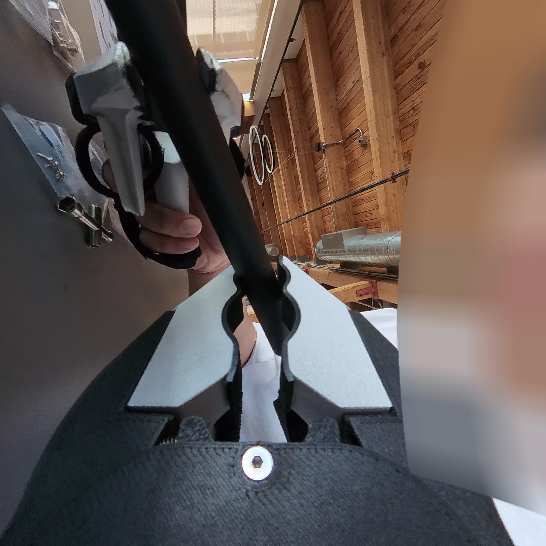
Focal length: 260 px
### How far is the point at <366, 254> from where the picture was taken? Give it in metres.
approximately 2.893 metres

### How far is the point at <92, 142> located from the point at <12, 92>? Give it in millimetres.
approximately 65 millimetres

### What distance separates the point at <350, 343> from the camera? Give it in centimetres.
approximately 8.1 centimetres

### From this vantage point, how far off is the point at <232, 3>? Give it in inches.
approximately 149.3 inches

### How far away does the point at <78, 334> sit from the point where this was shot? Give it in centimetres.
approximately 12.4 centimetres

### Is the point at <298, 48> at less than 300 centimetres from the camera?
no

